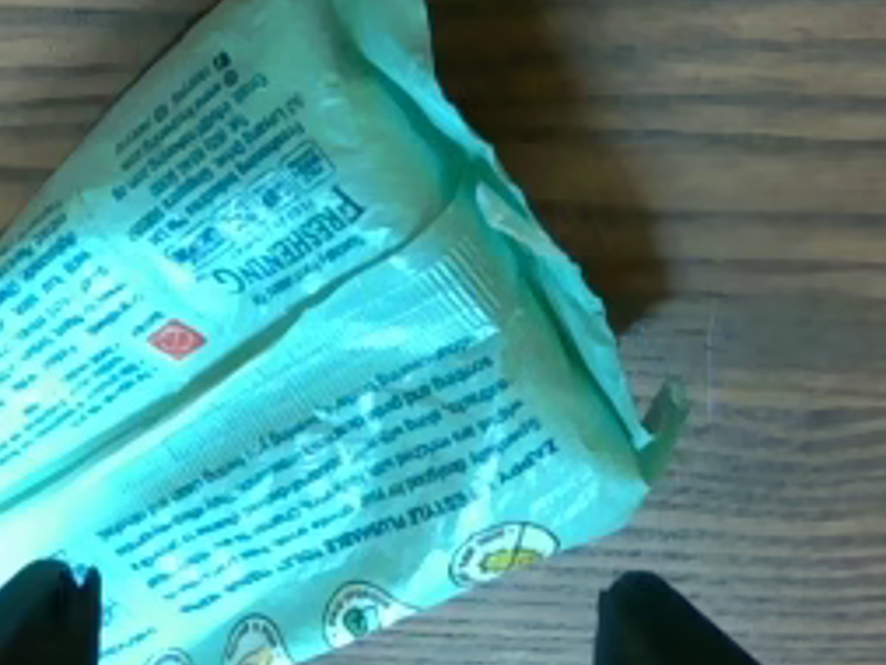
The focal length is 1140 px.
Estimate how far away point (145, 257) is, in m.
0.122
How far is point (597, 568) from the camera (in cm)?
16.8
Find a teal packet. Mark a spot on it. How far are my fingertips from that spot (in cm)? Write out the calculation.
Where the fingertips would meet: at (351, 625), depth ≈ 9.5 cm
Teal packet: at (225, 372), depth ≈ 12.6 cm
Ahead = object depth - fingertip depth = 12.6 - 9.5 = 3.1 cm
Right of the fingertips ≈ -1.4 cm
Down from the fingertips ≈ -1.7 cm
Total distance = sqrt(ahead^2 + right^2 + down^2) = sqrt(3.1^2 + (-1.4)^2 + (-1.7)^2) = 3.8 cm
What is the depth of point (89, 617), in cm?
9.5
